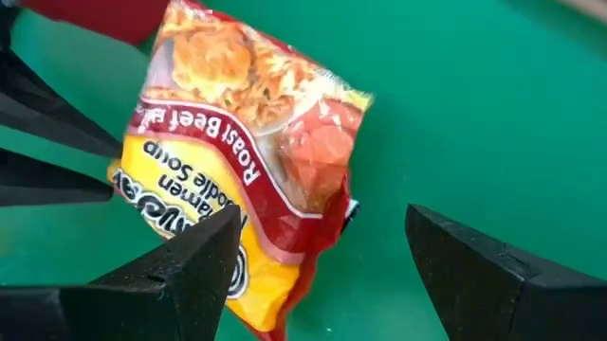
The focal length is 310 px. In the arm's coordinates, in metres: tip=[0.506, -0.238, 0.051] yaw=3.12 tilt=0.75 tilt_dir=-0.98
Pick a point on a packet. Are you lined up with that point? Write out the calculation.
Packet: at (245, 123)
Going straight down, the gripper lands at: (339, 221)
Gap right in the image ≈ -0.033 m
Gap up in the image ≈ 0.039 m
Image right, in the arm's axes = (cos(yaw), sin(yaw)) = (cos(3.12), sin(3.12)) = (-1.000, 0.022)
Image up, in the arm's axes = (-sin(yaw), cos(yaw)) = (-0.022, -1.000)
Move = gap right × image right + gap up × image up = -0.033 × (-1.000, 0.022) + 0.039 × (-0.022, -1.000) = (0.032, -0.040) m
New position = tip + move = (0.506, -0.238) + (0.032, -0.040) = (0.538, -0.278) m
Distance to move = √(0.032² + (-0.040)²) = 0.051 m
Lined up (within 0.02 m)? 0.051 ≥ 0.02, so no
